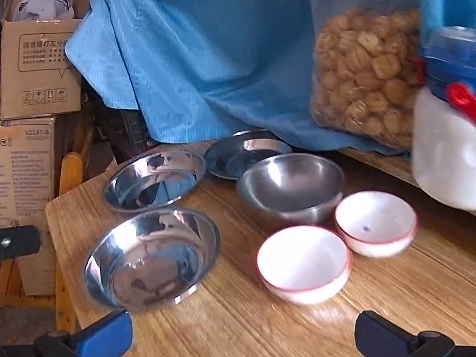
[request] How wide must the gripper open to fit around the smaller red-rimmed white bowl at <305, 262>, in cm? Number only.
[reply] 8.7
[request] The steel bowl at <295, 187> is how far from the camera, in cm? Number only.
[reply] 41.7
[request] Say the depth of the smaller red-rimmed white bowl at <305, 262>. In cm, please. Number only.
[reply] 33.1
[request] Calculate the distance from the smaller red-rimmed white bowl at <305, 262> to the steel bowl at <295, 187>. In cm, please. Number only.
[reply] 11.9
